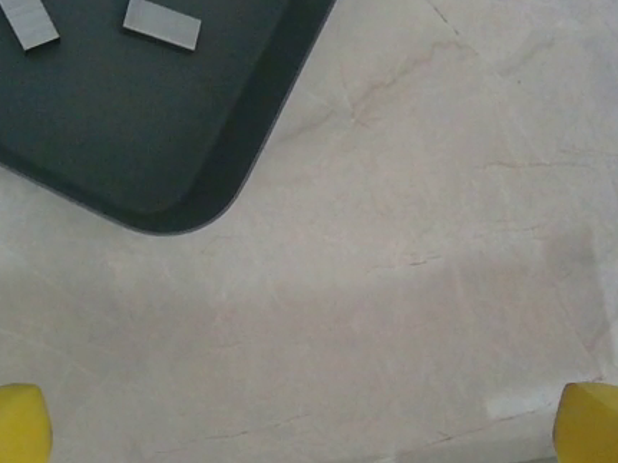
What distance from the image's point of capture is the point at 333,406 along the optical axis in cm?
23.5

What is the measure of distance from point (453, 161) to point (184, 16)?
13.5 centimetres

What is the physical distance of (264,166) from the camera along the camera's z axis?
223 millimetres

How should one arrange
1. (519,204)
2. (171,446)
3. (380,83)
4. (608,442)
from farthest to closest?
(519,204), (380,83), (171,446), (608,442)

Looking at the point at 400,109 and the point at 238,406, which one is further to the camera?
the point at 400,109

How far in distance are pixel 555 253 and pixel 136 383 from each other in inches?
8.12

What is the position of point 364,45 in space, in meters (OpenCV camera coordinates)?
(0.024, -0.081, 0.241)

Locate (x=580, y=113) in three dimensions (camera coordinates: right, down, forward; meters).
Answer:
(0.141, -0.061, 0.291)

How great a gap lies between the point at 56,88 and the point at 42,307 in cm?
7.6

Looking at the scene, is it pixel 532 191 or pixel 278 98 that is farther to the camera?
pixel 532 191

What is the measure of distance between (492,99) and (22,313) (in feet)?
0.725

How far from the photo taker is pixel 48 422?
95mm

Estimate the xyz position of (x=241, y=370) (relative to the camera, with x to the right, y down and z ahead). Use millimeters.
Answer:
(-26, 53, 220)

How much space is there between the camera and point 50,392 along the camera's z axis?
0.634ft

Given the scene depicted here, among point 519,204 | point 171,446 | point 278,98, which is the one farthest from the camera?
point 519,204

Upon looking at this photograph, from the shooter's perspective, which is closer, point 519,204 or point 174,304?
point 174,304

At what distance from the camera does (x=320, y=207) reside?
9.17 inches

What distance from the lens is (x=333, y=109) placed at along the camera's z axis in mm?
235

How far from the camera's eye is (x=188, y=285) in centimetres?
21.2

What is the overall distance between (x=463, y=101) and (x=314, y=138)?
8.0 cm

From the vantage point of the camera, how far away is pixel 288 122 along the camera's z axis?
0.228 m

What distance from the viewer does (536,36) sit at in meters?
0.280
